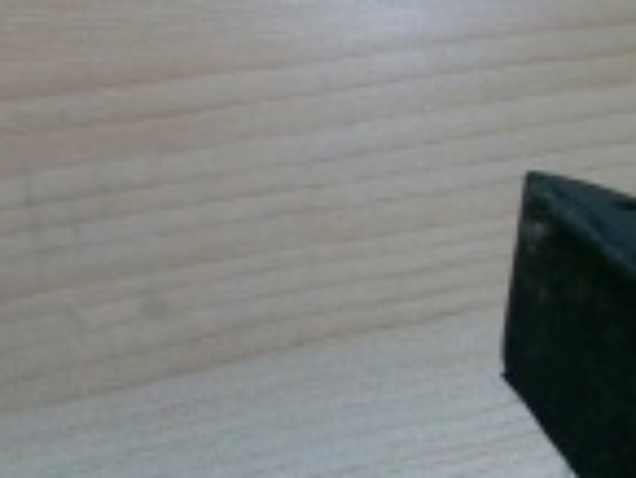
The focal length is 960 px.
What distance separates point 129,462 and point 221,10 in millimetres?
124

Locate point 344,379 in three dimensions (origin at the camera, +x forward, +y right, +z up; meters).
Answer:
(0.192, 0.004, -0.027)

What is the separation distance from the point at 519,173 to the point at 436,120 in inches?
0.89

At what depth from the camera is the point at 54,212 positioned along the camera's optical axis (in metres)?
0.197

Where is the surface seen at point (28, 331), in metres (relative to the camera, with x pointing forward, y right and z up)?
(0.180, -0.056, -0.018)

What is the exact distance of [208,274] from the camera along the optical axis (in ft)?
0.649

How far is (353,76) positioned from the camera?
24.1 cm

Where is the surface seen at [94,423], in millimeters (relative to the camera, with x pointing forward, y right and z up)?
(173, -41, -34)

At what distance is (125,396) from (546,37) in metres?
0.154

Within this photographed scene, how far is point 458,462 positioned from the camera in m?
0.188

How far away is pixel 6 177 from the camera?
0.198 metres

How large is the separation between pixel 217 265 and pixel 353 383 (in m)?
0.036

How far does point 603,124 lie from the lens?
0.823 feet

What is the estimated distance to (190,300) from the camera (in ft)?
0.633

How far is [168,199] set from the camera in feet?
0.677

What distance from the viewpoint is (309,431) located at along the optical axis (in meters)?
0.184

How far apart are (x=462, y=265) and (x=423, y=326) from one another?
0.020 metres
